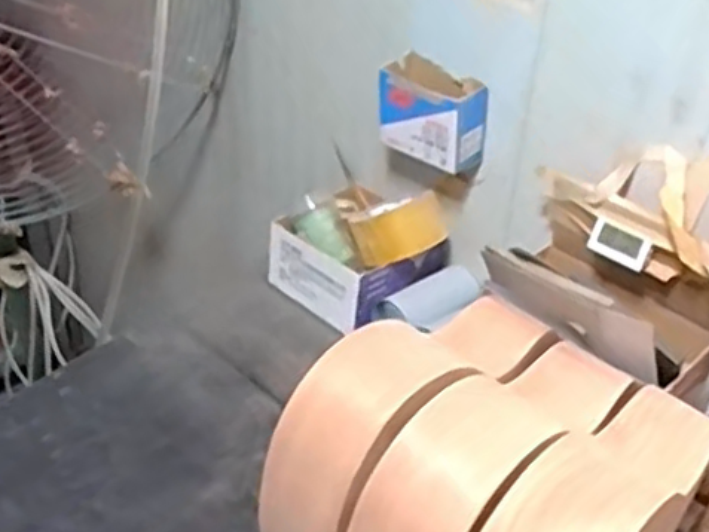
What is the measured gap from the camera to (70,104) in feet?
3.77

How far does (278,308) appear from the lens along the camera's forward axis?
3.352 feet

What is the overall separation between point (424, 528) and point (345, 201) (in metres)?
0.54

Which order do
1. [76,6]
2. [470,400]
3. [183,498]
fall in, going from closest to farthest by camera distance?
1. [470,400]
2. [183,498]
3. [76,6]

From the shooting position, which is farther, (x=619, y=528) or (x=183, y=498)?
(x=183, y=498)

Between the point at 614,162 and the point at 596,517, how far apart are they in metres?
0.38

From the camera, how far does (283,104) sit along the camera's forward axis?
1.16 metres

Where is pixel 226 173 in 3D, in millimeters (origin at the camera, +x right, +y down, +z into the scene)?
(-190, -138, 1299)

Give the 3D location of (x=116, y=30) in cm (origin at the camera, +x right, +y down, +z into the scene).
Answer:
(-30.9, -30.6, 113.7)

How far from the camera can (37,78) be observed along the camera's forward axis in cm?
110.1

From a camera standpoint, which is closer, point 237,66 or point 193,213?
point 237,66

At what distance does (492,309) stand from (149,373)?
0.39 m

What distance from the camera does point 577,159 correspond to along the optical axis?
83.7cm

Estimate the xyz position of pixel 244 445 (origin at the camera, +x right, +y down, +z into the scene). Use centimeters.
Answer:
(-10.7, 17.4, 84.9)

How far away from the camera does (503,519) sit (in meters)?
0.55

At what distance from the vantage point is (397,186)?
1066mm

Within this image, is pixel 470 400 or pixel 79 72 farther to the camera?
pixel 79 72

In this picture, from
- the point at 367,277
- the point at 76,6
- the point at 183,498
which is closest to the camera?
the point at 183,498

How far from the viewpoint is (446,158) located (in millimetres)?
893

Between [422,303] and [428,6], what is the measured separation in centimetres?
33.0

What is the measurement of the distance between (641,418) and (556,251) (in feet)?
0.85

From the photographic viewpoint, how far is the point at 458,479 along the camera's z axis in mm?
563

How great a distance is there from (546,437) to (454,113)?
0.38 meters
